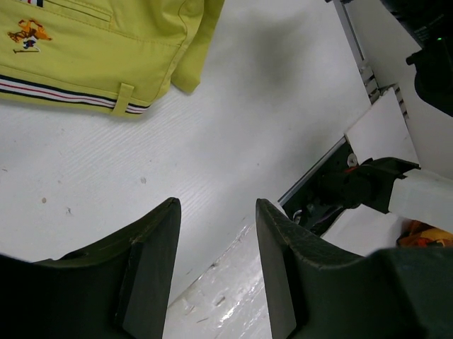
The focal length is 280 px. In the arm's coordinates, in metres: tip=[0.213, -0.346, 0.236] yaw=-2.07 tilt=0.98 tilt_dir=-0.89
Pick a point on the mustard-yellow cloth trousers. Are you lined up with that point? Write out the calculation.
Mustard-yellow cloth trousers: pixel (109, 56)
Where the gripper would land if it went straight down: (134, 185)
Offset right in the picture ≈ -0.035 m
Offset up in the picture ≈ 0.130 m
Picture right, in the arm's axes = (cos(yaw), sin(yaw)) = (cos(-2.07), sin(-2.07)) = (-0.479, -0.878)
Picture up, in the arm's axes = (-sin(yaw), cos(yaw)) = (0.878, -0.479)
Move = offset right × picture right + offset up × picture up = -0.035 × (-0.479, -0.878) + 0.130 × (0.878, -0.479) = (0.131, -0.032) m
Goal = tip + move = (0.213, -0.346) + (0.131, -0.032) = (0.344, -0.378) m
Length of the move = √(0.131² + (-0.032)²) = 0.135 m
Lined up (within 0.02 m)? 0.135 ≥ 0.02, so no
